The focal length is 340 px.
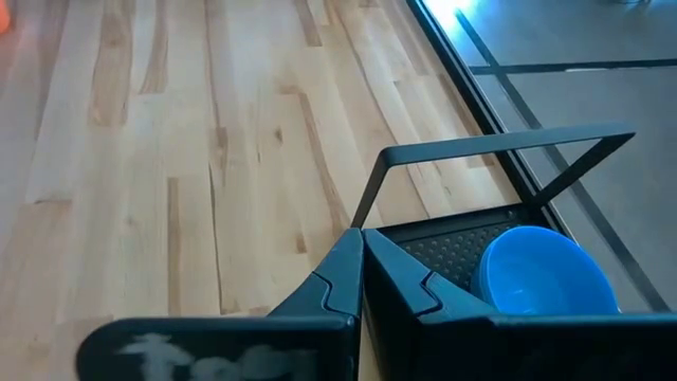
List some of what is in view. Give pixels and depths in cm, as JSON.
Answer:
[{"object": "blue bowl", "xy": [545, 277], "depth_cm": 34.8}]

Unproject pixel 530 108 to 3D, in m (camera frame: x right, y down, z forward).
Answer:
(1.043, -0.441, 1.846)

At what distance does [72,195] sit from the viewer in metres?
0.344

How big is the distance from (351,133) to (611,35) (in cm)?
290.2

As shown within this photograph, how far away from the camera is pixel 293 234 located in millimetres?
357

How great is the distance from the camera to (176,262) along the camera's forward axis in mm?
324

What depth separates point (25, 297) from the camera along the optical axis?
0.290m

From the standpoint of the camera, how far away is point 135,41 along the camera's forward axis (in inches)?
18.66

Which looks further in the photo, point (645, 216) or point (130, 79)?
point (645, 216)

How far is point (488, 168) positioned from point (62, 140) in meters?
0.503

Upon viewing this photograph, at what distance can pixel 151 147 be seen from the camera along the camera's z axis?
0.387 m

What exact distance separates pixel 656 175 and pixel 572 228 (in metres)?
0.683

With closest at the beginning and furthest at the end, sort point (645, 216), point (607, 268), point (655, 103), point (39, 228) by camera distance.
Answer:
point (39, 228)
point (607, 268)
point (645, 216)
point (655, 103)

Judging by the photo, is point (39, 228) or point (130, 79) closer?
point (39, 228)

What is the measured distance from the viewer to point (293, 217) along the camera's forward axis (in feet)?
1.203

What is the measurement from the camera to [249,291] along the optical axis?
320 millimetres

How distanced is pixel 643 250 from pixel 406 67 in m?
1.586

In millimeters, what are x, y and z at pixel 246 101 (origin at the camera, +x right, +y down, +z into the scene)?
(-118, -115, 444)
